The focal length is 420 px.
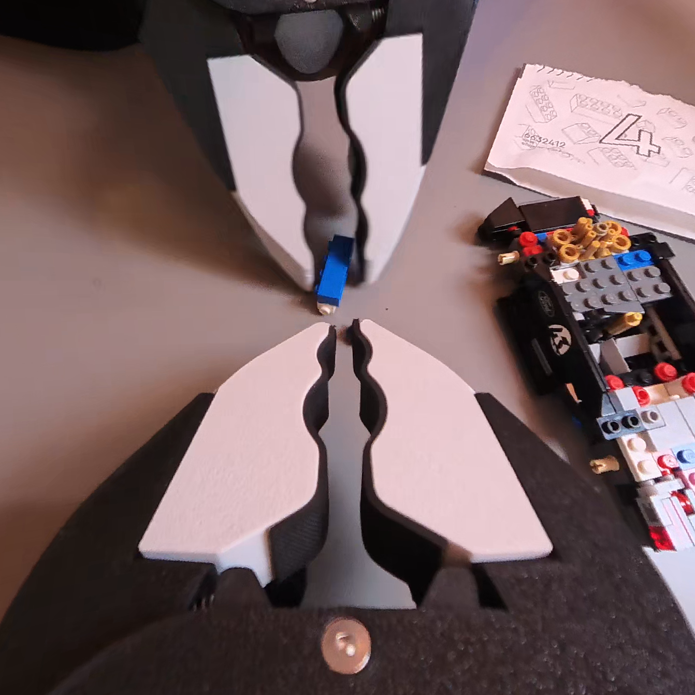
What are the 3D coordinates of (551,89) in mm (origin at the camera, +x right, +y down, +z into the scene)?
(122, -154, 253)

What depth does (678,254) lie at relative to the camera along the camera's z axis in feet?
0.697

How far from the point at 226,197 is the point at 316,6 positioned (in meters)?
0.111

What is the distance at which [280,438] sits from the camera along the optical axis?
8.3 centimetres

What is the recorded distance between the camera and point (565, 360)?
166 mm

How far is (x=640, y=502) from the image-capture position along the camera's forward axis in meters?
0.150

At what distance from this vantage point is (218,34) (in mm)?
127

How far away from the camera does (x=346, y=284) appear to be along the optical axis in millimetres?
199

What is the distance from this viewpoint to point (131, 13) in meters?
0.256

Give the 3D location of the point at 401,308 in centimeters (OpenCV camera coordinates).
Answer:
(2.5, -1.7, 19.5)

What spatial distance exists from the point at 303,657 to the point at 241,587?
0.046 feet

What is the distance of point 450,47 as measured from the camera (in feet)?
0.448

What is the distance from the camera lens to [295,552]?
0.071 metres

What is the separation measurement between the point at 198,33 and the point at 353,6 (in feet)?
0.156

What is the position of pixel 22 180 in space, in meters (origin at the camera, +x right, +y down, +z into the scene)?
(-0.169, -0.086, 0.218)

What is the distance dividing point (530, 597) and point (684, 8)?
16.51 inches

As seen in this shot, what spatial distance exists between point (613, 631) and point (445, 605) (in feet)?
0.071
